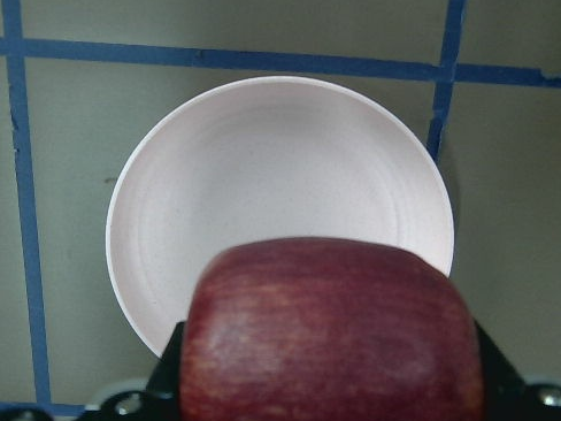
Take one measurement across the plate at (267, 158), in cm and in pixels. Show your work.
Physical span ≈ 18.2 cm
Edge pixels: (106, 244), (426, 153)
Span in pixels = √((426 − 106)² + (244 − 153)²) = 333 px
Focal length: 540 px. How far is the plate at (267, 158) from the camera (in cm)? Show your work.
Distance from the camera = focal length × physical span / span in pixels = 540 × 18.2 / 333 = 29.5 cm
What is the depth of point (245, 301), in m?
0.120
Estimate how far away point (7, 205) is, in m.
0.322
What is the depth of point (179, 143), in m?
0.296
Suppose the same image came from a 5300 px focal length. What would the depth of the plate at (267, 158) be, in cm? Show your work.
Distance from the camera = focal length × physical span / span in pixels = 5300 × 18.2 / 333 = 289.7 cm
